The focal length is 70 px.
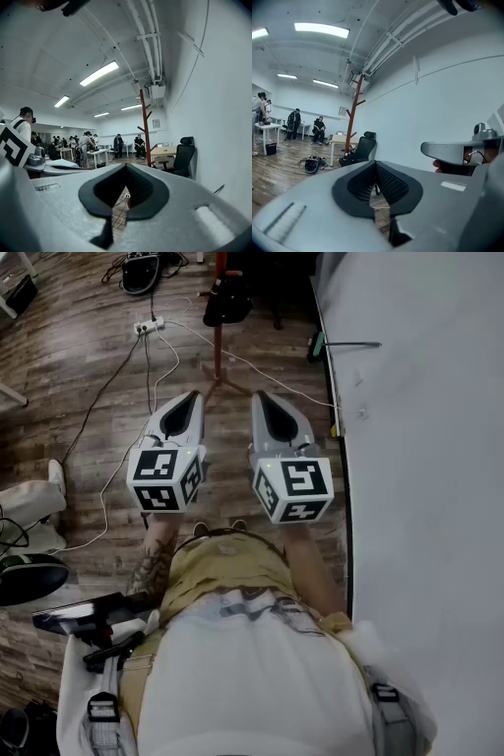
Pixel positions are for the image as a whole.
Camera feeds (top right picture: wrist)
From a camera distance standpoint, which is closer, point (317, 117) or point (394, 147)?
point (394, 147)

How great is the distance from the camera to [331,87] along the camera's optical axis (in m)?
3.610

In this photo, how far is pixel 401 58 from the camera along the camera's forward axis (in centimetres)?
148.7

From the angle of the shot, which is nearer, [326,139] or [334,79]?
[334,79]

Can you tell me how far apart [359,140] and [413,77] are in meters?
1.850

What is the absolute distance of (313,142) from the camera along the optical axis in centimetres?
280.1

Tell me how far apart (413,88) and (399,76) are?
2.061ft

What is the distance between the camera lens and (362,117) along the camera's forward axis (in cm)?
295.2

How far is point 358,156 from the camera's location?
1662 mm

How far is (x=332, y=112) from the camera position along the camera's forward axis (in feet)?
13.570

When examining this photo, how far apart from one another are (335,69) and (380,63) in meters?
2.311

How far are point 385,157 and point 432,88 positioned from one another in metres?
1.392

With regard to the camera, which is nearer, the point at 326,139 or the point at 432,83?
the point at 432,83

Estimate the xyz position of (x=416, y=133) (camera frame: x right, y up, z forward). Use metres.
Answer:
(0.528, -0.105, 0.948)

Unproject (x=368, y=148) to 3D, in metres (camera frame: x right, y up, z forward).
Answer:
(-0.205, -0.519, 1.627)

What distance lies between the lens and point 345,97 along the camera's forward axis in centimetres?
452.2

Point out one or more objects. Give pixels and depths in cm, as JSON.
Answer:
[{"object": "black bag", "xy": [312, 165], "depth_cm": 131.9}]

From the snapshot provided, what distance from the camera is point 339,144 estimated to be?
12.092 feet
